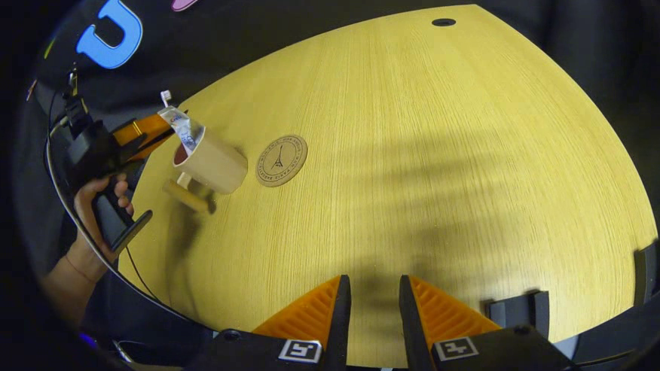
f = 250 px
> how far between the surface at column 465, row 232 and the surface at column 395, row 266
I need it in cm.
7.6
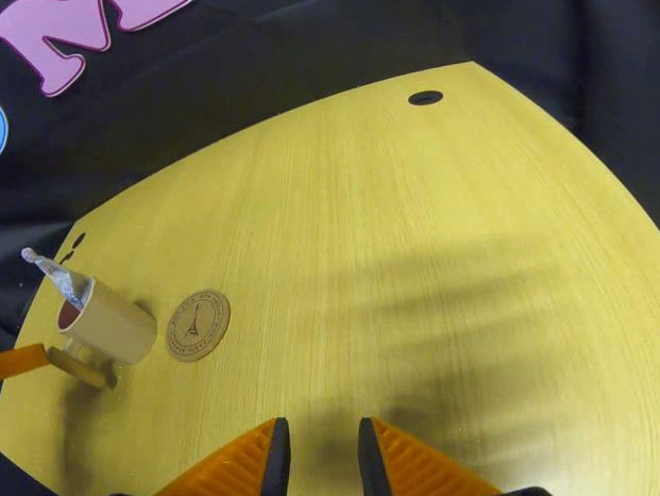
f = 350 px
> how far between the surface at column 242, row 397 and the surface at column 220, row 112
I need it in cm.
57.5
